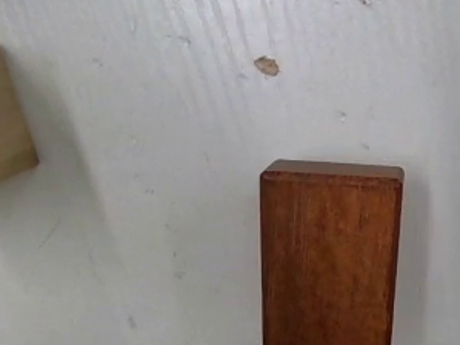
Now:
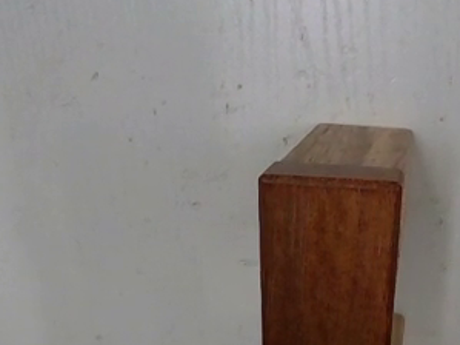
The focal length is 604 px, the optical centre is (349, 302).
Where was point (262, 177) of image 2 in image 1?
moved
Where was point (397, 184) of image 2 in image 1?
moved
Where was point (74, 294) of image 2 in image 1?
out of view
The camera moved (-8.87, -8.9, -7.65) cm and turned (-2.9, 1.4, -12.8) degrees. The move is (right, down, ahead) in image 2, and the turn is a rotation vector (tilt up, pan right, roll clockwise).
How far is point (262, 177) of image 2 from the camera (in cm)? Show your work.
In image 1: it moved, so can't triangulate
Depth by eye ≈ 12.2 cm
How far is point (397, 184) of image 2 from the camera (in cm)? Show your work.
In image 1: it moved, so can't triangulate
Depth by eye ≈ 11.8 cm
